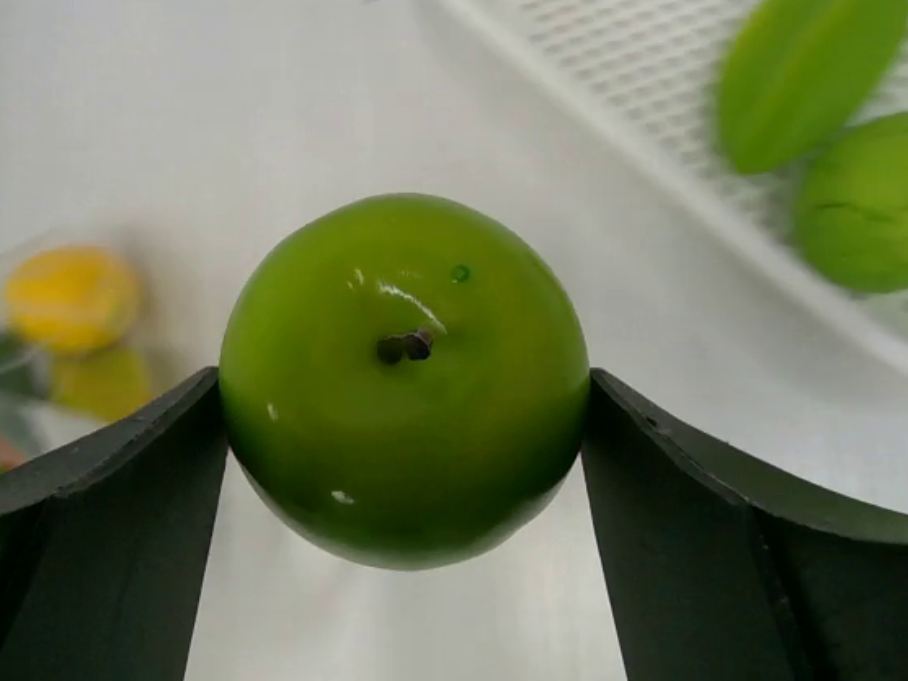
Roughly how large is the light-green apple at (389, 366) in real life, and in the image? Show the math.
Actual size ≈ 7.0 cm
Opposite edges: (273, 250), (536, 513)
Apparent size = √((536 − 273)² + (513 − 250)²) = 372 px
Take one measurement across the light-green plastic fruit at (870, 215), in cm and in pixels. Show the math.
Actual size ≈ 6.3 cm
Opposite edges: (870, 123), (870, 291)
Apparent size = 291 − 123 = 168 px
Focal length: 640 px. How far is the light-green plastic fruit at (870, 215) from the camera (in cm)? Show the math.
Distance = focal length × actual size ÷ apparent size = 640 × 6.3 ÷ 168 = 24.0 cm
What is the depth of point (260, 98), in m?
0.409
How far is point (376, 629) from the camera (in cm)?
31.8
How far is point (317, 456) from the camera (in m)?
0.107
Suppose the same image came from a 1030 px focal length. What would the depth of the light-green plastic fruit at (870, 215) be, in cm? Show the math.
Distance = focal length × actual size ÷ apparent size = 1030 × 6.3 ÷ 168 = 38.6 cm
